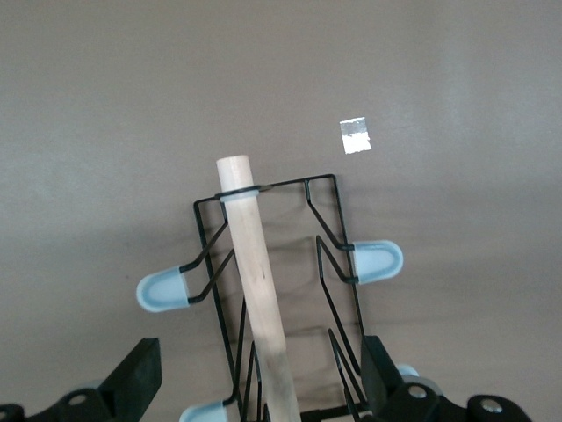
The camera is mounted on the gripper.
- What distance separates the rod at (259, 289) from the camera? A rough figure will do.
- roughly 144mm
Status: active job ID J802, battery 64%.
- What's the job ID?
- J802
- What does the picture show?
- A wooden rod rests on a black wire rack with coloured tips, with a gripper at the bottom edge and a small shiny square nearby.
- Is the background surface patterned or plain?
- Plain, with a slight sheen
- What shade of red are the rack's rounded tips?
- Blue
